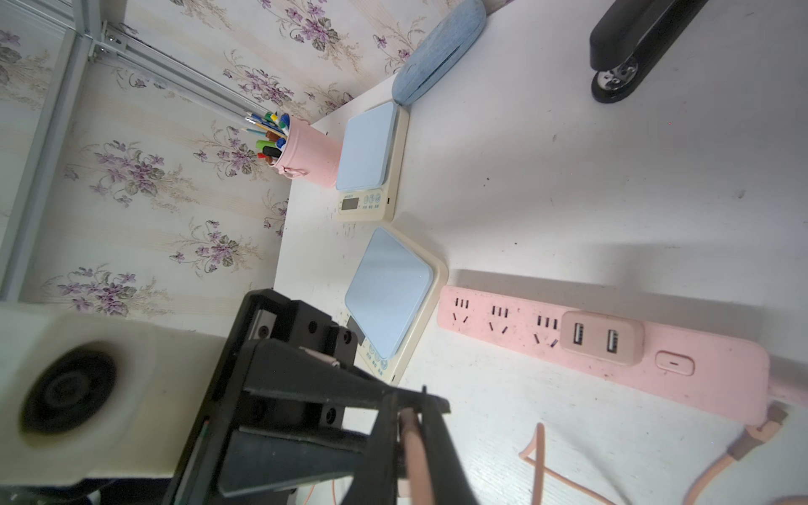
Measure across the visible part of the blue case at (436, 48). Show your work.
Actual span ≈ 5.4 cm
Edge pixels: (425, 38), (453, 64)
Span in the image = sqrt((453 - 425)^2 + (64 - 38)^2) = 38 px
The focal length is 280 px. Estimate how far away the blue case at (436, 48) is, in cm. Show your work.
Distance from the camera = focal length * actual span / span in the image = 280 * 5.4 / 38 = 39.8 cm
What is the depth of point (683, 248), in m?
0.209
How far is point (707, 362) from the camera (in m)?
0.173
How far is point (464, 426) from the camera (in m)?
0.297
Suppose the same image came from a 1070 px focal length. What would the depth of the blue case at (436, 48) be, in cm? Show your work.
Distance from the camera = focal length * actual span / span in the image = 1070 * 5.4 / 38 = 152.1 cm
